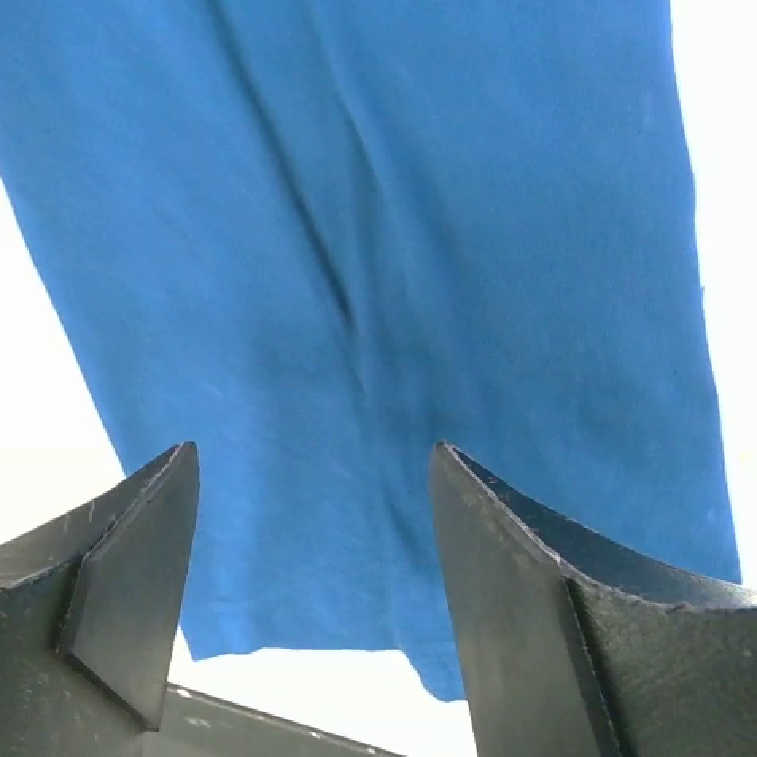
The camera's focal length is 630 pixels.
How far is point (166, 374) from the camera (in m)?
0.233
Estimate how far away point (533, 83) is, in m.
0.169
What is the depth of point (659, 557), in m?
0.205
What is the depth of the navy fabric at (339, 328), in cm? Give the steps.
Physical size ≈ 21.3 cm
Edge pixels: (78, 360), (701, 286)
Size in the image = √((701 − 78)² + (360 − 286)²) = 627 px
Depth = focal length × physical size / size in the image = 630 × 21.3 / 627 = 21.4 cm
